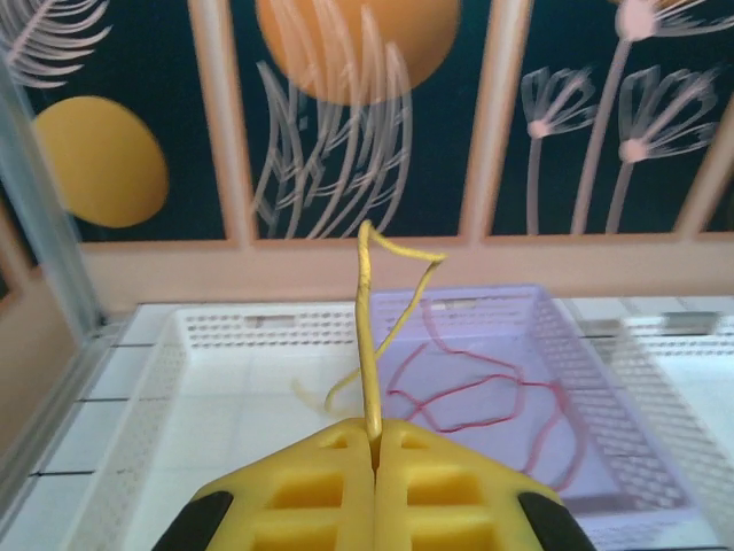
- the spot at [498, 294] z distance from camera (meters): 0.637
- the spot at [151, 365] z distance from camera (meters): 0.507
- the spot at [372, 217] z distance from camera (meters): 0.668
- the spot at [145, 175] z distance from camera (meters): 0.612
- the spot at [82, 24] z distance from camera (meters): 0.510
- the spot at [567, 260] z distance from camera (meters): 0.732
